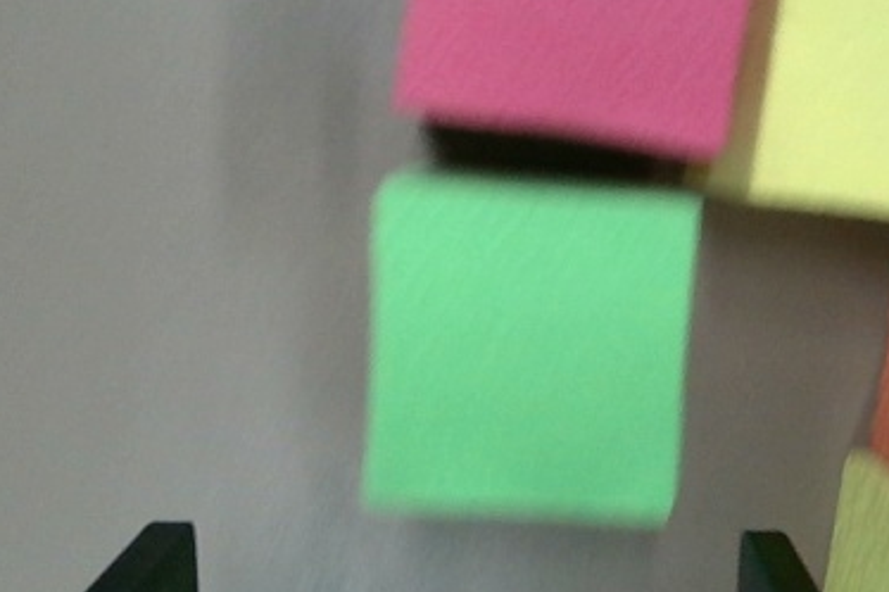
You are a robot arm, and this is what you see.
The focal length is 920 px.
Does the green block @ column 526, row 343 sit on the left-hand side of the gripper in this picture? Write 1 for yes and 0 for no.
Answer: 0
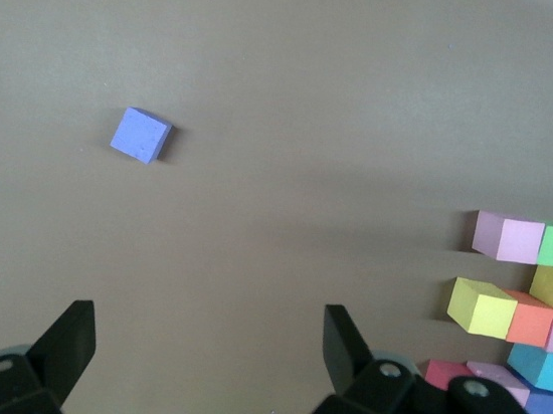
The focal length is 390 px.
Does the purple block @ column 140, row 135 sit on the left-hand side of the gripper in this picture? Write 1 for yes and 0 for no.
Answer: 1
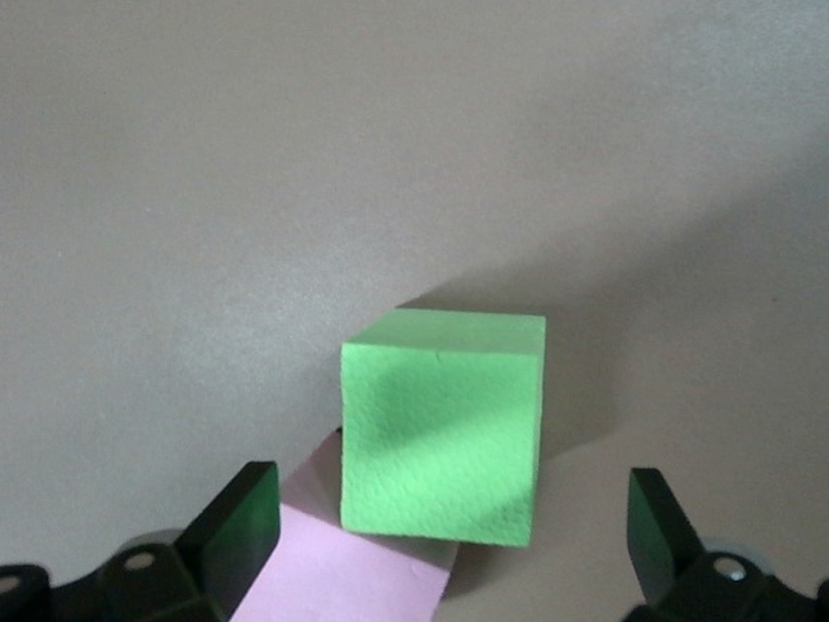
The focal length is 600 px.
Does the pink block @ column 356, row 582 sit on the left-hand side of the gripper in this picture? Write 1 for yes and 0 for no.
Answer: 1
